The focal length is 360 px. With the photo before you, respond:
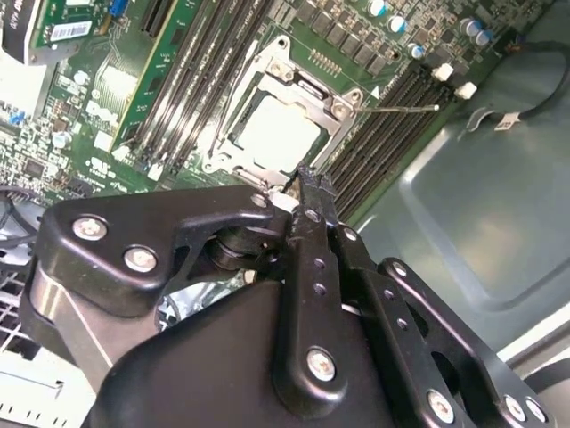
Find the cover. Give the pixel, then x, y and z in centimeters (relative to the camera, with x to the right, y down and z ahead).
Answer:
(241, 111), at (-2.6, -6.4, 22.5)

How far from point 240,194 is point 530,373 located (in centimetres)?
12.9

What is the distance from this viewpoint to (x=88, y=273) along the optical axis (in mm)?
64

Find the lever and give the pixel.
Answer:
(405,109)

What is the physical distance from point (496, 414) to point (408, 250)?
0.143 m

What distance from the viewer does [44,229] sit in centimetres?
6.6

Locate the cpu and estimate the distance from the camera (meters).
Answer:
[277,134], 0.228 meters

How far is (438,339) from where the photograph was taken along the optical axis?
0.099m

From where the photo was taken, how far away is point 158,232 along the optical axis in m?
0.078

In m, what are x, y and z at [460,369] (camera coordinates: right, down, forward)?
(0.047, 0.042, 0.093)

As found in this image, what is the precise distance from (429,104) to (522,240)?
4.29 inches

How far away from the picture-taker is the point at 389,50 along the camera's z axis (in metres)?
0.210

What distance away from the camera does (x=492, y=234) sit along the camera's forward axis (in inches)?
6.71

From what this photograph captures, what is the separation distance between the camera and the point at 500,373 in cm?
8.8

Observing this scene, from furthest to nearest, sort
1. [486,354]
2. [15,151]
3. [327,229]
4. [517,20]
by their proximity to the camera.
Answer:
[15,151], [517,20], [327,229], [486,354]

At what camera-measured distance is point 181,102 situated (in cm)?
22.1

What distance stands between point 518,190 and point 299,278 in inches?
5.65

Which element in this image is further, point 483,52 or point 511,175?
point 483,52

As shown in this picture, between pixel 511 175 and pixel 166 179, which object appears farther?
pixel 166 179

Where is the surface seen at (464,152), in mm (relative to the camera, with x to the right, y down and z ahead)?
(112, -37, 217)
